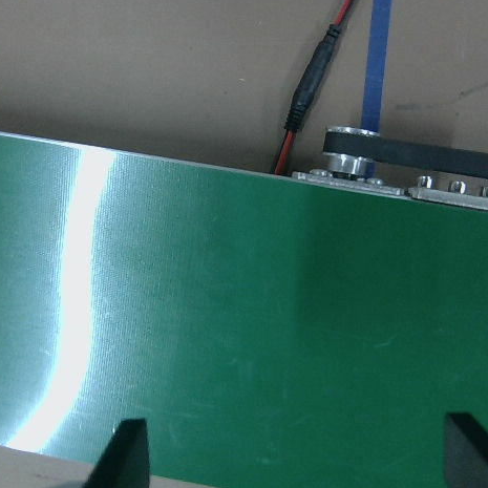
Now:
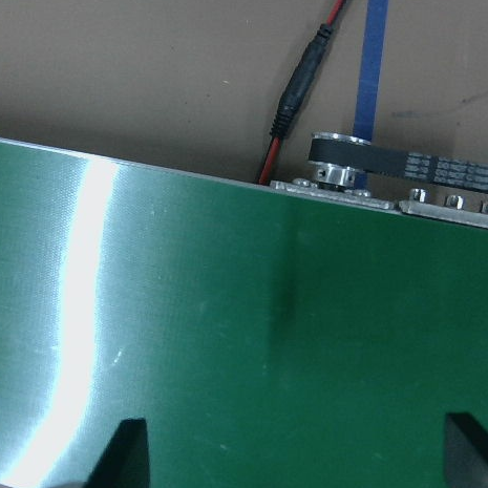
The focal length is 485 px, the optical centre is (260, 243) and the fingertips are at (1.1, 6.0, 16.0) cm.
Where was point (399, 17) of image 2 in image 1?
[401, 17]
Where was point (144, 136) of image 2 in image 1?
[165, 132]
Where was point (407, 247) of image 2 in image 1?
[417, 228]
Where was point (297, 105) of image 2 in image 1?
[309, 100]
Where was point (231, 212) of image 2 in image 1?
[253, 201]
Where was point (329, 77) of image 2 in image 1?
[337, 72]
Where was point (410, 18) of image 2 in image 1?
[412, 18]
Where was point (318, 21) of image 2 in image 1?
[327, 21]
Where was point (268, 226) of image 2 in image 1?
[288, 212]
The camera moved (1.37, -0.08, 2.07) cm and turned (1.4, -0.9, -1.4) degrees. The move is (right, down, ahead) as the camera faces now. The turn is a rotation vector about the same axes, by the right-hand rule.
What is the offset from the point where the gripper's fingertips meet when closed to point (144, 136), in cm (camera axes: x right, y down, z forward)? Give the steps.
In image 1: (165, 132)
Lens distortion: small
Without the rotation = (165, 132) rotated by (-1.4, 0.9, 1.4) degrees = (176, 143)
Shift in x = 176 − 144 = 32 px
Pixels from centre = 176 − 260 = -84 px
Depth = (focal length × move right − pixels from centre × move ahead) ÷ shift = (485 × 1.37 − (-84) × 2.07) ÷ 32 = (664.45 − (-173.88)) ÷ 32 = 838.33 ÷ 32 = 26.2 cm
Right of the camera = (x − centre x) × depth ÷ focal length = (144 − 260) × 26.2 ÷ 485 = -6.3 cm
Down from the camera = (y − centre y) × depth ÷ focal length = (136 − 243) × 26.2 ÷ 485 = -5.8 cm
From the fingertips = (right, down, depth) − fingertips = (-6.3, -5.8, 26.2) − (1.1, 6.0, 16.0) = (-7.4, -11.8, 10.2) cm
Between the fingers? no
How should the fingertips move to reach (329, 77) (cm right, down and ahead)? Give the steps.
In image 1: (337, 72)
Lens distortion: small
Without the rotation = (337, 72) rotated by (-1.4, 0.9, 1.4) degrees = (348, 87)
Shift in x = 348 − 329 = 19 px
Pixels from centre = 348 − 260 = 88 px
Depth = (focal length × move right − pixels from centre × move ahead) ÷ shift = (485 × 1.37 − 88 × 2.07) ÷ 19 = (664.45 − 182.16) ÷ 19 = 482.29 ÷ 19 = 25.4 cm
Right of the camera = (x − centre x) × depth ÷ focal length = (329 − 260) × 25.4 ÷ 485 = 3.6 cm
Down from the camera = (y − centre y) × depth ÷ focal length = (77 − 243) × 25.4 ÷ 485 = -8.7 cm
From the fingertips = (right, down, depth) − fingertips = (3.6, -8.7, 25.4) − (1.1, 6.0, 16.0) = (2.5, -14.7, 9.4) cm
Between the fingers? no
